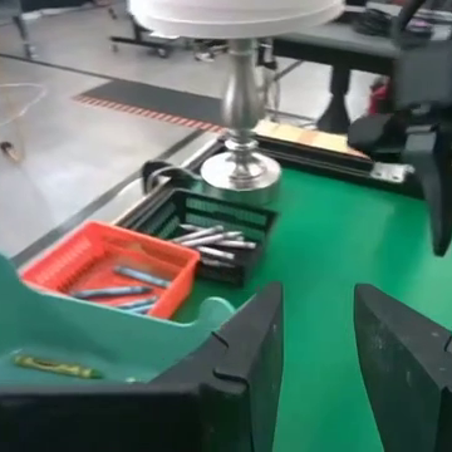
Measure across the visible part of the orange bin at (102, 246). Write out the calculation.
Real size: about 15.9 cm
Opposite edges: (50, 250), (191, 286)
Size in the image = sqrt((191 - 50)^2 + (286 - 250)^2) = 146 px
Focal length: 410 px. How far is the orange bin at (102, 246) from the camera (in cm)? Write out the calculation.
Distance = focal length * real size / size in the image = 410 * 15.9 / 146 = 44.7 cm
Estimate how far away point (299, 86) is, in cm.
347.9
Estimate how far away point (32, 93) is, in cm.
313.2
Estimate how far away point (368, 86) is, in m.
3.430
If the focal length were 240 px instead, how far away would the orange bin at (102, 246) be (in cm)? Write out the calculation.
Distance = focal length * real size / size in the image = 240 * 15.9 / 146 = 26.1 cm
